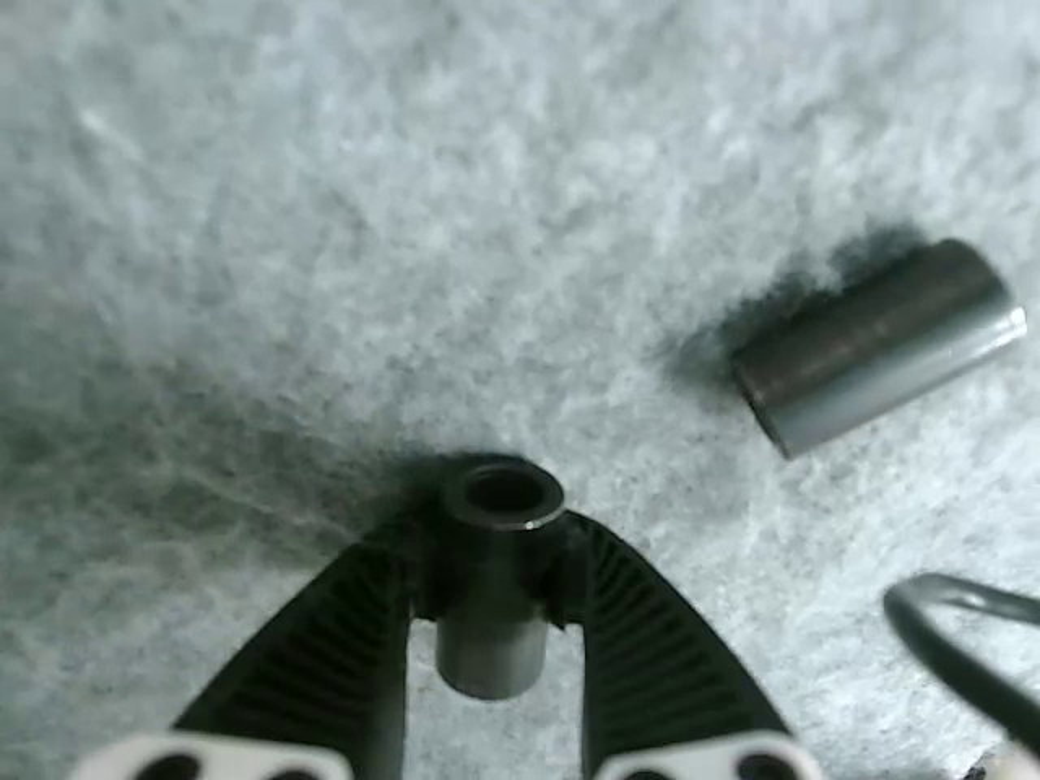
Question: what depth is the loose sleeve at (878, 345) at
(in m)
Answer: The loose sleeve at (878, 345) appears at a camera distance of 0.094 m.

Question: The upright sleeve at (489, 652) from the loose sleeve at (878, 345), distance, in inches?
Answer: Between the upright sleeve at (489, 652) and the loose sleeve at (878, 345), the distance is 2.7 in.

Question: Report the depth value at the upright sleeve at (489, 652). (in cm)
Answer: The upright sleeve at (489, 652) has a depth from the camera of 10.8 cm.

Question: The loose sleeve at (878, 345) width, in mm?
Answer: Measured across, the loose sleeve at (878, 345) comes to 17 mm.

